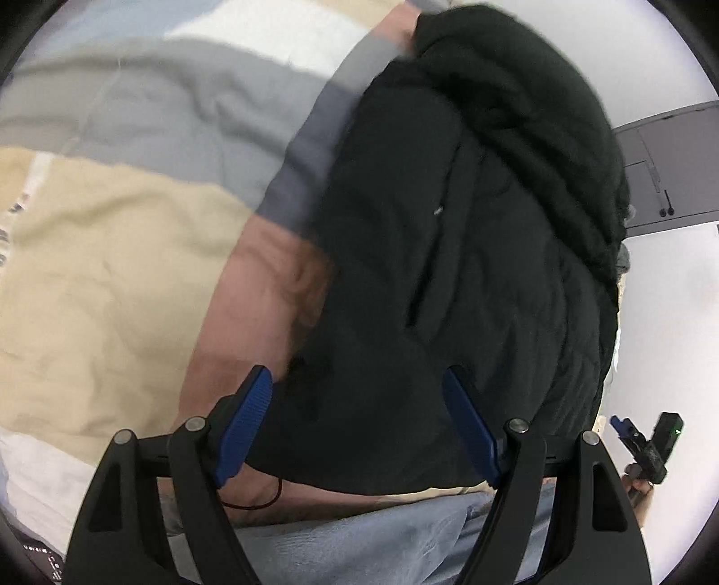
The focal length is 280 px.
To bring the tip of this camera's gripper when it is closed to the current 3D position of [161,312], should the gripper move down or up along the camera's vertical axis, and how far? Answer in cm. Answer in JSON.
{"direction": "up", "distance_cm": 2.7}

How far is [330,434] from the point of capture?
130mm

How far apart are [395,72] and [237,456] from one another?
0.865 feet

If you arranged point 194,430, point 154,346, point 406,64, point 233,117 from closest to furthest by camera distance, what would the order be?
point 194,430 → point 154,346 → point 233,117 → point 406,64

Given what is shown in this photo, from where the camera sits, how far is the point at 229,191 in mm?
142

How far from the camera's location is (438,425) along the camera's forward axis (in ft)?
0.46

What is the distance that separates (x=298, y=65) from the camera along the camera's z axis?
0.527 ft

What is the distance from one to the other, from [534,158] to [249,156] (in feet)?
0.76

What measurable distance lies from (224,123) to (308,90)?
6.9cm

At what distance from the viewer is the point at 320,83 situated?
0.547 feet

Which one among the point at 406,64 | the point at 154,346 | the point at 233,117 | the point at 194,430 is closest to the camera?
the point at 194,430

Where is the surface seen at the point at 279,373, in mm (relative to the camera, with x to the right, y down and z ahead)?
(-44, 43, 148)

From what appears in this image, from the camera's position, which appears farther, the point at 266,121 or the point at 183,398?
the point at 266,121

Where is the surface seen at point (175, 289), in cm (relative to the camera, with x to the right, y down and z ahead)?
(-9.7, -0.4, 12.5)

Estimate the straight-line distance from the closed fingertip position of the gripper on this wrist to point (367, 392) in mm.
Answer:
15

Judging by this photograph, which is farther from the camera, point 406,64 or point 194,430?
point 406,64

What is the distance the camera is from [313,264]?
158 mm

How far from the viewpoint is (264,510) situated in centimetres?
13.7

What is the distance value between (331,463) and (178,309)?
11.5cm

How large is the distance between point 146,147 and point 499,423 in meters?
0.23

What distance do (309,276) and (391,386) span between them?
0.251ft

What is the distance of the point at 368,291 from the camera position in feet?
0.45

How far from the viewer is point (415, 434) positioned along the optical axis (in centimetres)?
13.6

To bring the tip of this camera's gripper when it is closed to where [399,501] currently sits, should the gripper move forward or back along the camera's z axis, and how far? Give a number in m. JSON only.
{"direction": "forward", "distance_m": 0.053}

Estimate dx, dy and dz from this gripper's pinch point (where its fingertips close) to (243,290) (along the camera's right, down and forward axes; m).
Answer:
(-0.062, -0.039, 0.012)

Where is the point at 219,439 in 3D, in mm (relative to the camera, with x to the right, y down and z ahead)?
(-39, 41, 65)

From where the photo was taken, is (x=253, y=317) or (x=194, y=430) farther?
(x=253, y=317)
